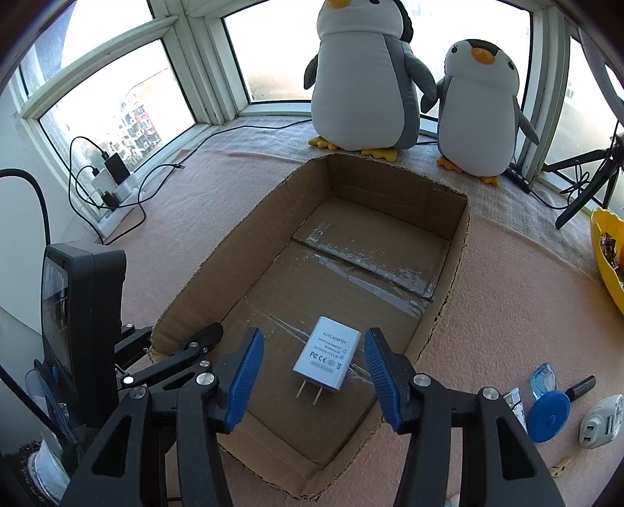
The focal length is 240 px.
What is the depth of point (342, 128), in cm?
31.9
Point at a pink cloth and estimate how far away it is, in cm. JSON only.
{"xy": [507, 296], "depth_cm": 18.7}
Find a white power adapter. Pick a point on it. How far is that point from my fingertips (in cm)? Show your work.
Where the fingertips would meet: pixel (315, 337), depth: about 12.9 cm
White power adapter: pixel (326, 359), depth: about 16.2 cm
Ahead = object depth - fingertip depth = 16.2 - 12.9 = 3.3 cm
Right of the fingertips: about 0.8 cm
Down from the fingertips: about 2.6 cm
Distance = sqrt(ahead^2 + right^2 + down^2) = sqrt(3.3^2 + 0.8^2 + 2.6^2) = 4.3 cm
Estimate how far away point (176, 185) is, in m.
0.397
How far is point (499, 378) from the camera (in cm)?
14.9
